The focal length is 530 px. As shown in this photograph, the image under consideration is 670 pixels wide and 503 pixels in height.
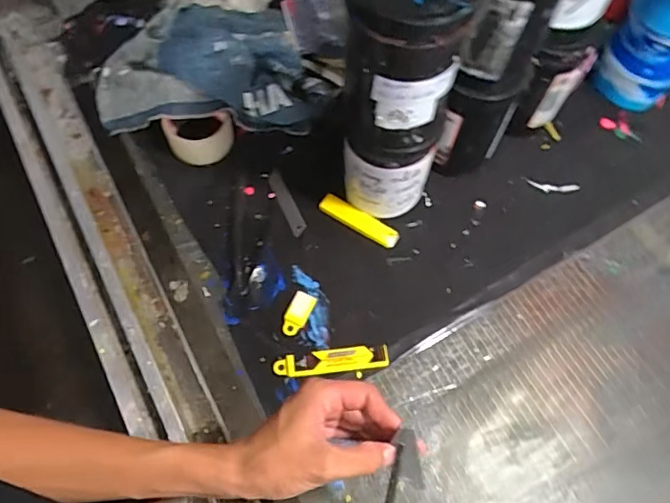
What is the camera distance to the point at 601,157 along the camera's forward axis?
2.508ft

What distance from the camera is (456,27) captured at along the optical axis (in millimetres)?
447

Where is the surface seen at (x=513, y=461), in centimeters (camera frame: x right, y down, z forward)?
(19.2, 22.5, 56.4)

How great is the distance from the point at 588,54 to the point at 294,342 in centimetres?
51.1

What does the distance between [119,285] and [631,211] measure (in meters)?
0.669

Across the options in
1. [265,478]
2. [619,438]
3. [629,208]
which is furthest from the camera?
[629,208]

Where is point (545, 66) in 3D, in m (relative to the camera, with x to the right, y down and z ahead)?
(0.263, -0.231, 0.656)

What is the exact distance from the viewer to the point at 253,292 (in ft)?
2.104

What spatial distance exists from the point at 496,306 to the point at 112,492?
1.496 feet

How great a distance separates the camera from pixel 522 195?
0.723 metres

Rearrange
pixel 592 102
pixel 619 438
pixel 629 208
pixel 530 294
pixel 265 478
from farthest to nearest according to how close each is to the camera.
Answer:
1. pixel 592 102
2. pixel 629 208
3. pixel 530 294
4. pixel 619 438
5. pixel 265 478

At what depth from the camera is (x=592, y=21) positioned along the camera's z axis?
0.633 metres

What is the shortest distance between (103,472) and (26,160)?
48.9cm

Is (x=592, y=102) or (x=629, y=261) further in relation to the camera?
(x=592, y=102)

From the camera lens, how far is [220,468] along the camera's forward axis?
1.244ft

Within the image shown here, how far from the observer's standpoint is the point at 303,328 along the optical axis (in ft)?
2.026

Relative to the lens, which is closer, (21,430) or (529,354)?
(21,430)

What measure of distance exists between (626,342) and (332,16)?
2.073 ft

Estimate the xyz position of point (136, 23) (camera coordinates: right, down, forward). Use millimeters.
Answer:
(-332, -381, 882)

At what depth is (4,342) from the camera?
5.657 ft

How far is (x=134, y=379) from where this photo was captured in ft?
1.932

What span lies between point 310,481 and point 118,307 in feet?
1.109

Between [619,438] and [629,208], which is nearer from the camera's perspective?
[619,438]
